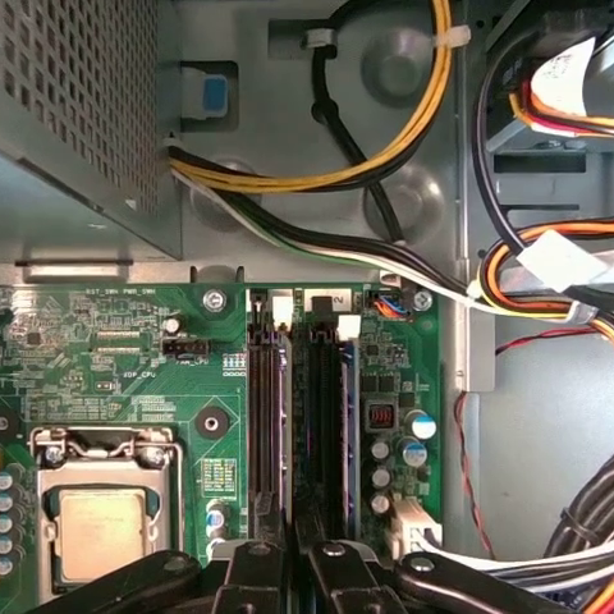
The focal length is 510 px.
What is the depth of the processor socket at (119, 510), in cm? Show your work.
Actual span ≈ 5.0 cm
Opposite edges: (37, 515), (182, 507)
Apparent span = √((182 − 37)² + (515 − 507)²) = 145 px
Distance = focal length × actual span / apparent span = 510 × 5.0 / 145 = 17.6 cm
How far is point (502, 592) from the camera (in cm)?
8.5
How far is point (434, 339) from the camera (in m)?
0.18
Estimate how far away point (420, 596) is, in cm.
8.9
